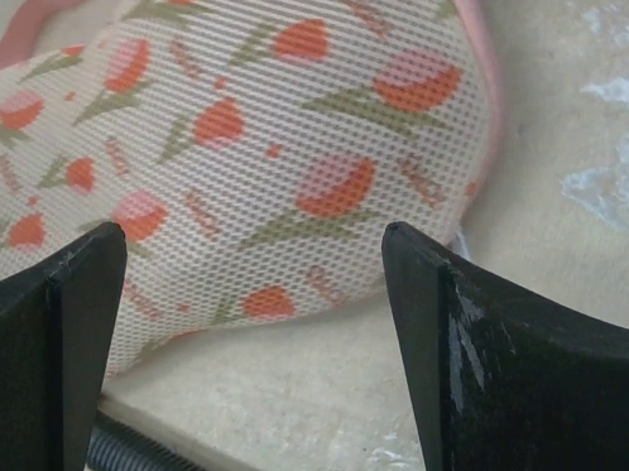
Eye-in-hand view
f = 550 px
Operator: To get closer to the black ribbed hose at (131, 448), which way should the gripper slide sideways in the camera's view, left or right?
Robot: left
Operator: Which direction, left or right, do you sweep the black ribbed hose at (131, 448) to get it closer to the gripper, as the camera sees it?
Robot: right
